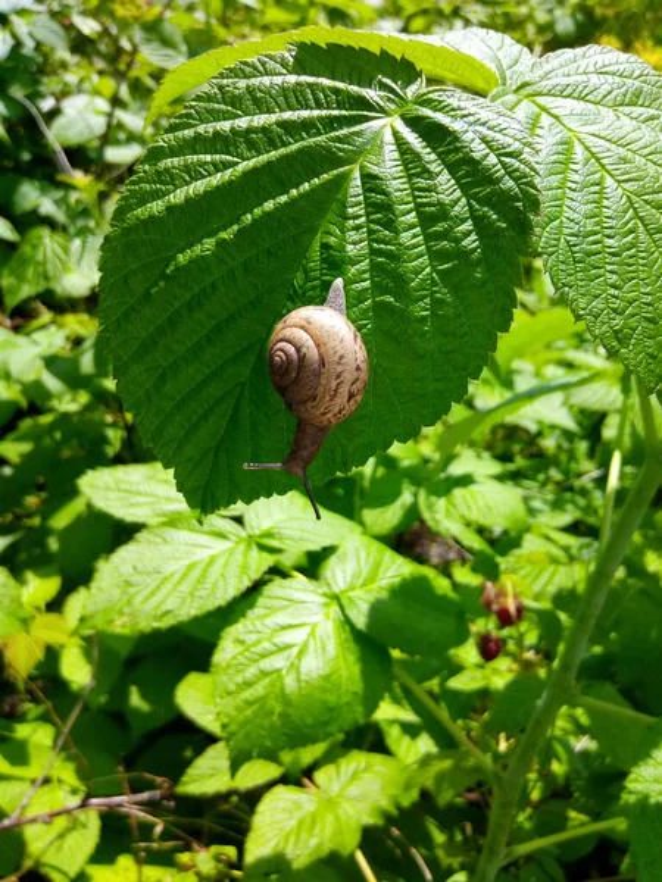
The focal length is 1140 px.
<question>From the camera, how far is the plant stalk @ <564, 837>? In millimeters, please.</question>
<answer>265 millimeters.</answer>
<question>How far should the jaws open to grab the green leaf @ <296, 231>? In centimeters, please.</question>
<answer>6.9 centimeters.</answer>
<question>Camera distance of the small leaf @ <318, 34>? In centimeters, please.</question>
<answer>21.2 centimeters.</answer>
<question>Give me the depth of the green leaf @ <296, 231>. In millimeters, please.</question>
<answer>200 millimeters.</answer>
